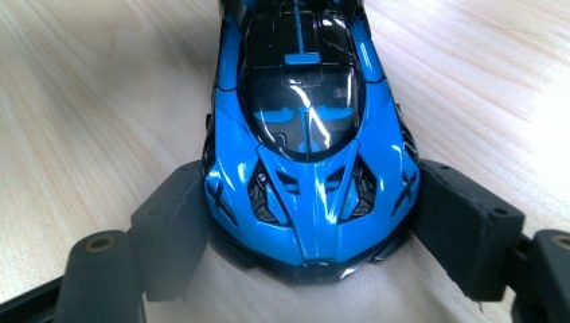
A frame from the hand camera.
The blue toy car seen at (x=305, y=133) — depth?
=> 9.0 centimetres.
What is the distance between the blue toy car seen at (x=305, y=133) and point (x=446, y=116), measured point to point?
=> 7.4 centimetres.
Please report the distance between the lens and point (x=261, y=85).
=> 8.2 centimetres.
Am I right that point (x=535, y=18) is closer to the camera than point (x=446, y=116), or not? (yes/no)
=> No.
